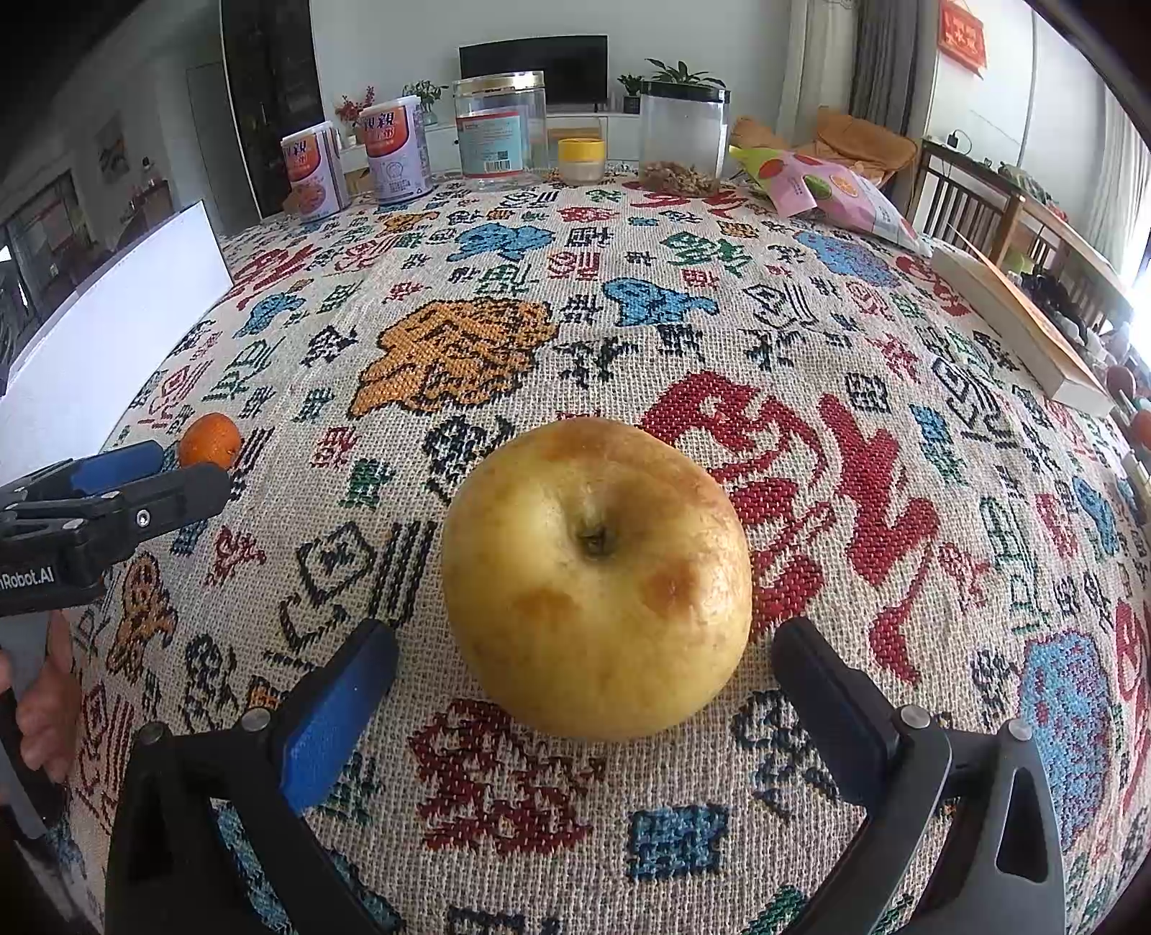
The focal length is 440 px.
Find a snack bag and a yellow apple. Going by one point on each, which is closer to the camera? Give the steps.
Snack bag: pixel (828, 191), depth ≈ 28.5 cm
Yellow apple: pixel (598, 580), depth ≈ 7.9 cm
Comparison: 7.9 < 28.5
Answer: yellow apple
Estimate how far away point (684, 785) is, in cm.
8.8
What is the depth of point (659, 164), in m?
0.331
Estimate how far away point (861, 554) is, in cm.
12.3
